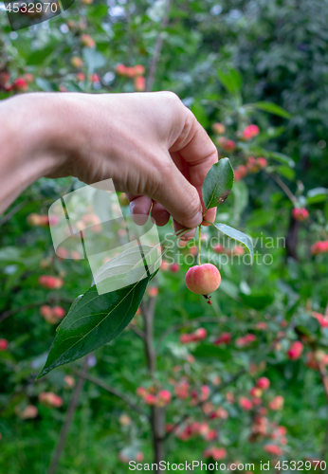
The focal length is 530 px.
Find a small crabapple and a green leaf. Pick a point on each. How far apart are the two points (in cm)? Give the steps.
Small crabapple: pixel (203, 279), depth ~ 37.9 cm
Green leaf: pixel (93, 323), depth ~ 33.4 cm
Offset in the image plane ~ 7.7 cm
Depth offset = 37.9 - 33.4 = 4.5 cm
Straight-line distance = sqrt(offset in the image plane**2 + depth offset**2) = sqrt(7.7**2 + 4.5**2) = 8.9 cm
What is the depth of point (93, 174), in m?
0.365
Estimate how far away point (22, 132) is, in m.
0.314
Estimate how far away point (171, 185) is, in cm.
38.5
